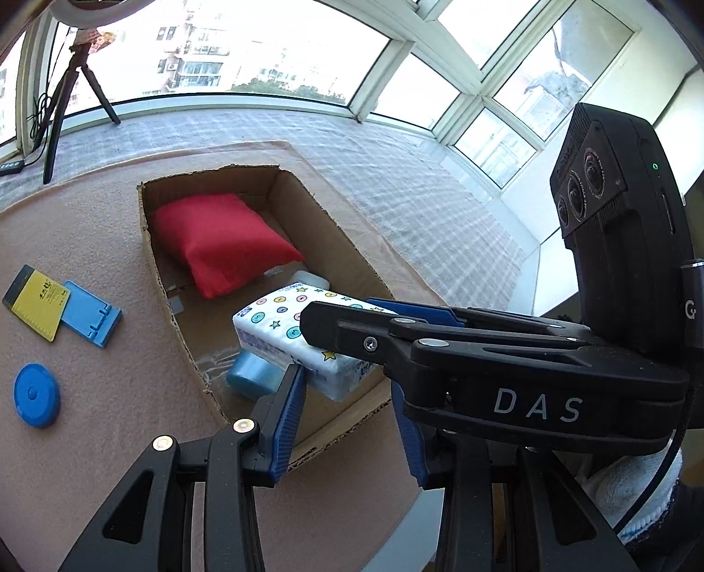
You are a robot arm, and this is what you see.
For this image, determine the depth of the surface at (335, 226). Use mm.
273 mm

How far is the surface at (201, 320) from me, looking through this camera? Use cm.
21.3 cm

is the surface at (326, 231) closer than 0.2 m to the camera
no

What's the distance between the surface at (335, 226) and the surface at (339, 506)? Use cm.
25.5 cm

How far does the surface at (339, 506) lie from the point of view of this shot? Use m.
0.173 m

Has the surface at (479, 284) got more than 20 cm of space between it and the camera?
yes

